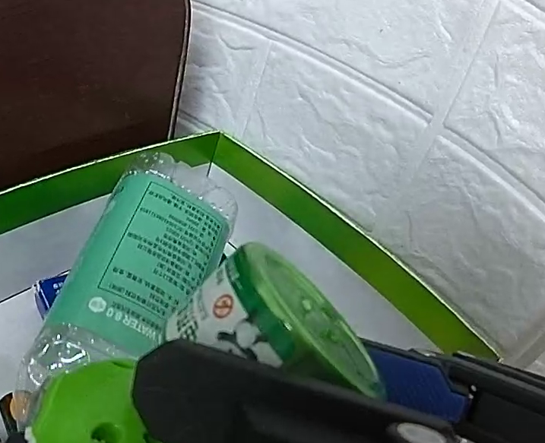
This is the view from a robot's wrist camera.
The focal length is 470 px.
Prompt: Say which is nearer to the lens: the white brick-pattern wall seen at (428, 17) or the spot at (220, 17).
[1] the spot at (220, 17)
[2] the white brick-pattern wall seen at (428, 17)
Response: [2]

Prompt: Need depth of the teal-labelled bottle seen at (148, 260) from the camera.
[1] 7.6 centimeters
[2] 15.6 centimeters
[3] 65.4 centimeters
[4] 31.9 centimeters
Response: [2]

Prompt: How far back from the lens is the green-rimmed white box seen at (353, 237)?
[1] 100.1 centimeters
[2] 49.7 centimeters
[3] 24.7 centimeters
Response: [3]

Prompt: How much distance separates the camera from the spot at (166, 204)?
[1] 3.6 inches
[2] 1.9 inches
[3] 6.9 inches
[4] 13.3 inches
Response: [3]

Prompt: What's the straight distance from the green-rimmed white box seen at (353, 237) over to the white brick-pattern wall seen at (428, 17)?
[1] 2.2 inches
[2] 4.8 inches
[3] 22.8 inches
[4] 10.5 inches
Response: [2]

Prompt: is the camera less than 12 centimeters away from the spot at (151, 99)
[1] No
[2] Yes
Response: [1]

